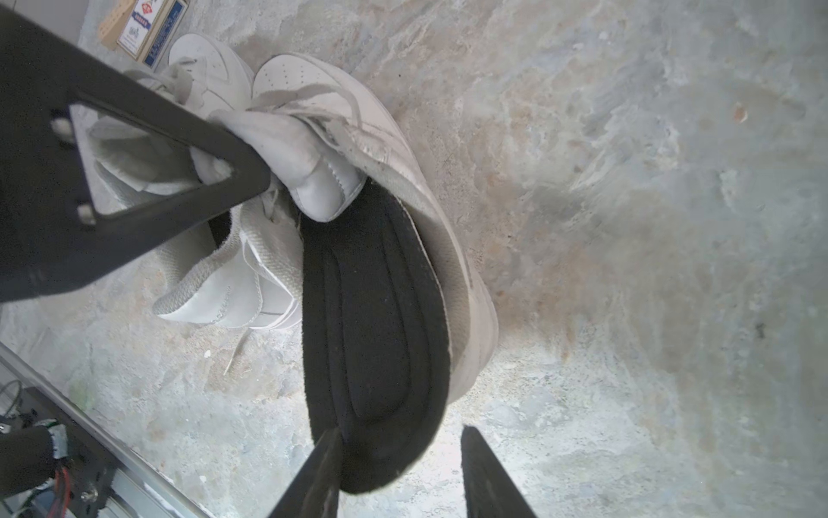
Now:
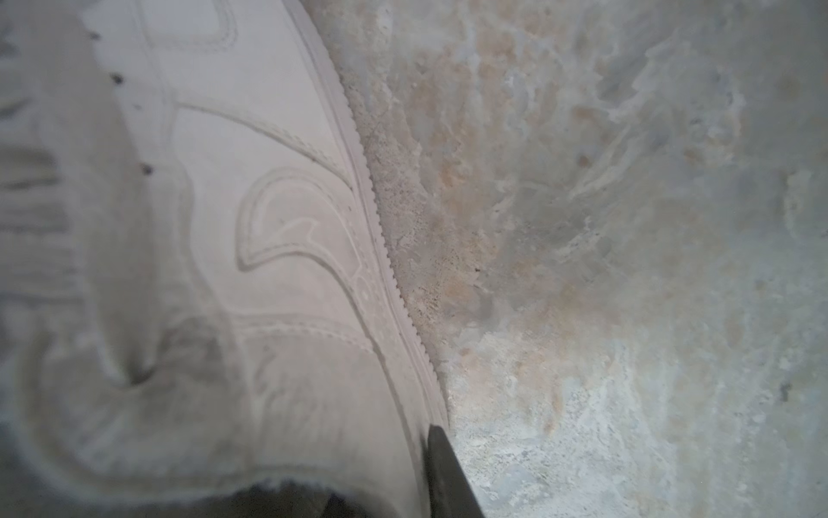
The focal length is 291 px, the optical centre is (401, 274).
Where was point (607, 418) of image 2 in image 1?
[612, 348]
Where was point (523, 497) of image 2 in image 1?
[546, 419]
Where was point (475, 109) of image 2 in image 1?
[508, 144]
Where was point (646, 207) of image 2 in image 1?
[623, 195]
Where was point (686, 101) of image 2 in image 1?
[640, 134]
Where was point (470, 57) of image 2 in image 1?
[506, 119]
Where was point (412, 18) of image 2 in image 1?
[473, 103]
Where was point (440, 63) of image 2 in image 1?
[488, 122]
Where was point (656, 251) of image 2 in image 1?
[634, 223]
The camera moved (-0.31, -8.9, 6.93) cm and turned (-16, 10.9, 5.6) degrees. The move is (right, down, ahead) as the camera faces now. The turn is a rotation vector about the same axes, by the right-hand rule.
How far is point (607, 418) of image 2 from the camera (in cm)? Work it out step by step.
Match in image 1: (612, 348)
Lens distortion: small, but non-square pixels can throw off triangulation
Estimated depth ≈ 14.2 cm
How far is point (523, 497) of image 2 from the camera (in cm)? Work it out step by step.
Match in image 1: (546, 419)
Lens distortion: small, but non-square pixels can throw off triangulation
Estimated depth ≈ 15.6 cm
